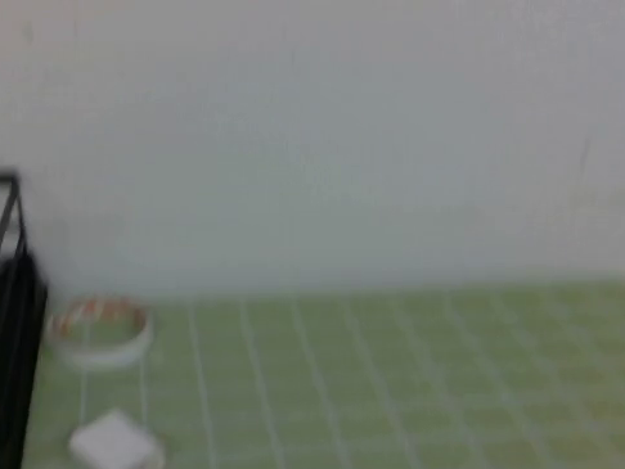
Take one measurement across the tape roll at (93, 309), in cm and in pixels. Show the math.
Physical span ≈ 9.8 cm
Edge pixels: (45, 334), (153, 334)
Apparent span = 153 − 45 = 108 px
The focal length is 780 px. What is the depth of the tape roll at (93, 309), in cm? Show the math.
Distance = focal length × physical span / apparent span = 780 × 9.8 / 108 = 70.8 cm
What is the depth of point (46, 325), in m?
0.723
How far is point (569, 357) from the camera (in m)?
0.703
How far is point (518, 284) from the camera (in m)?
0.802
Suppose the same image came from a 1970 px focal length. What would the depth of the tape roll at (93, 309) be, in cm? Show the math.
Distance = focal length × physical span / apparent span = 1970 × 9.8 / 108 = 178.8 cm
